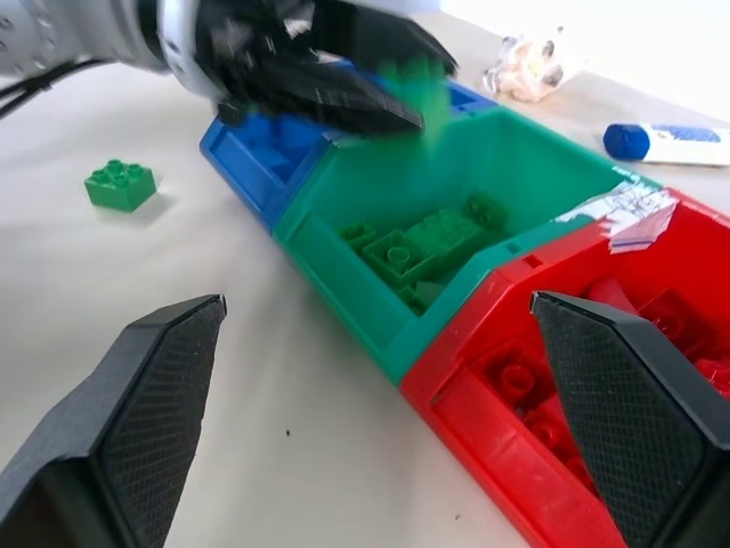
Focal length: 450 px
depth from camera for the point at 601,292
22.3 centimetres
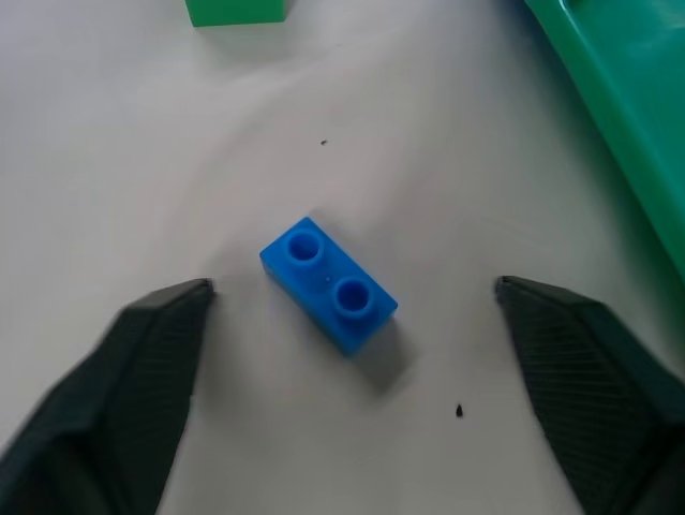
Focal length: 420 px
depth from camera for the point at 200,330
8.9 centimetres
